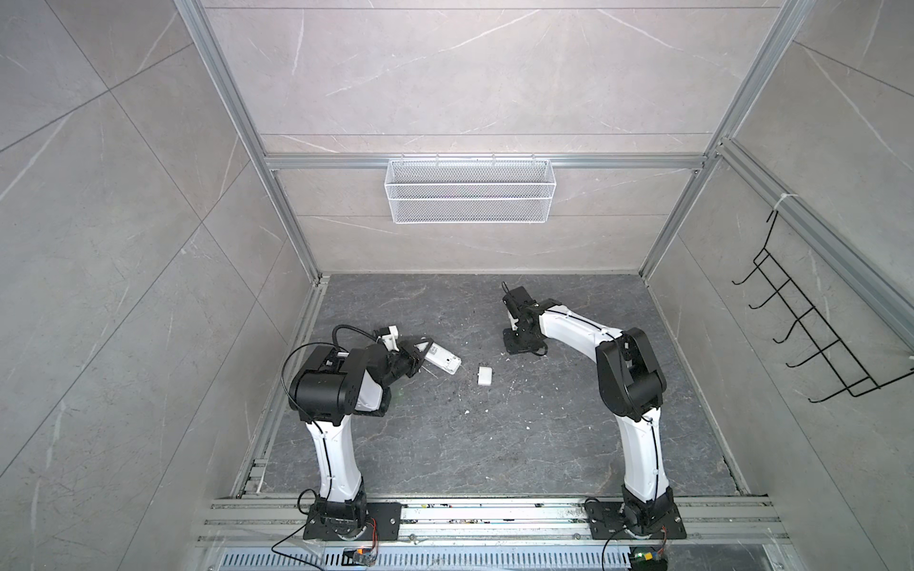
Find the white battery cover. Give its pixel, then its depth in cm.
(484, 377), 97.0 cm
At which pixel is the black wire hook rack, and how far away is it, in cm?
(787, 299), 73.7 cm
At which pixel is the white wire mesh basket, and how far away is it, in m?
(454, 196), 0.955 m
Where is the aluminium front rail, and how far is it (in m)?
(709, 522), 0.764 m
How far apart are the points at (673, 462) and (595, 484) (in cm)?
20.5
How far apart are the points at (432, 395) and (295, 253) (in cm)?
66.0
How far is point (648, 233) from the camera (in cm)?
113.9
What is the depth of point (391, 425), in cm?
89.0
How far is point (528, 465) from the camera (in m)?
0.830
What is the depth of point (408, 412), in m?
0.913
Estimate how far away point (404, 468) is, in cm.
82.3
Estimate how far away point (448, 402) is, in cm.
92.7
